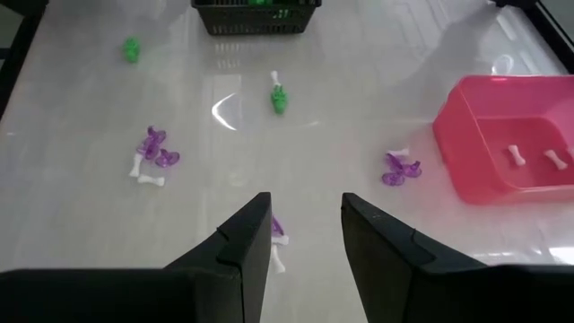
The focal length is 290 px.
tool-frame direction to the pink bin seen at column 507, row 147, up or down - down
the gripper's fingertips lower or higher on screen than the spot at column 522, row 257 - higher
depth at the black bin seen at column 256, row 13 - 35.7 cm
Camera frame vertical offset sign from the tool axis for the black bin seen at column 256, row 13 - up
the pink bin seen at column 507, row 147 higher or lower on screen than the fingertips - higher
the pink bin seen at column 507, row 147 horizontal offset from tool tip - right by 25.0 cm
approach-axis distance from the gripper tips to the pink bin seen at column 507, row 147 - 23.0 cm
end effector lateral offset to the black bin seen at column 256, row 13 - left by 4.8 cm
